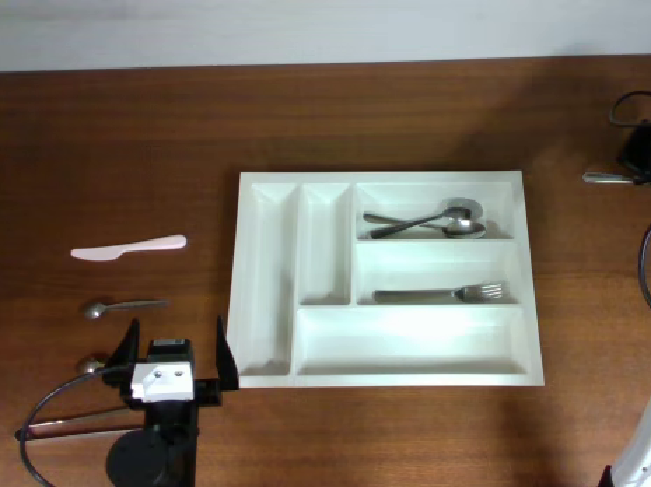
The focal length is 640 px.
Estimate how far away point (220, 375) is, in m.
0.73
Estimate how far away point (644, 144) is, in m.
0.93
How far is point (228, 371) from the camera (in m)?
0.73
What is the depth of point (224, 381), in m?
0.74
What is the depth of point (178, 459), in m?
0.63
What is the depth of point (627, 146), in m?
0.93
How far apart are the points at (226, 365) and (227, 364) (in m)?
0.002
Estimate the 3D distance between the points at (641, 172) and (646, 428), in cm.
41.4
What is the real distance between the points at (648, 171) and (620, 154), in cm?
4.7
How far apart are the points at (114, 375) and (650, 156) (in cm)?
75.2
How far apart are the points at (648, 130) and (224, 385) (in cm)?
68.5
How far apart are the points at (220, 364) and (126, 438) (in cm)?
13.5
